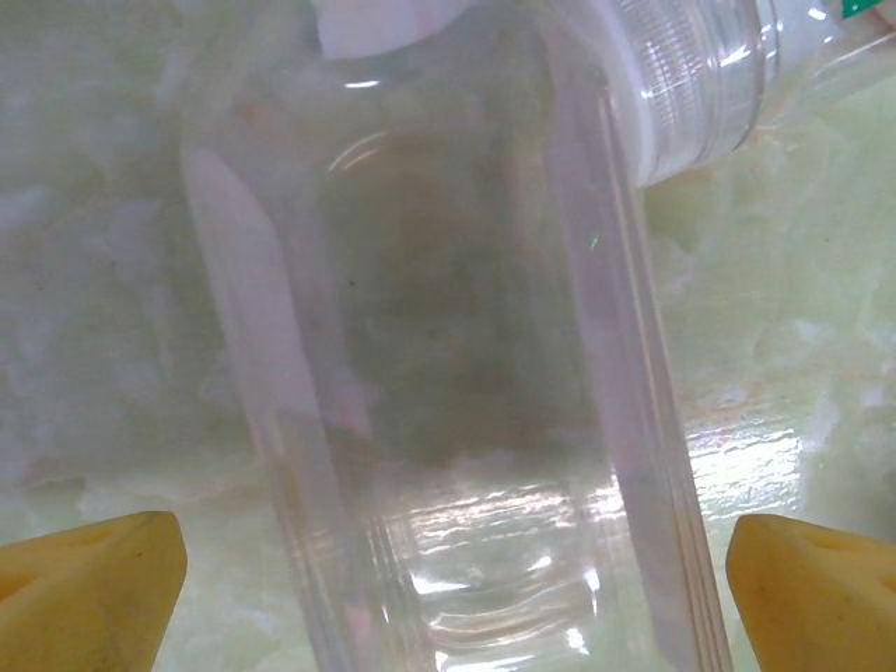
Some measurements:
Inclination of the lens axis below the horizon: 82°
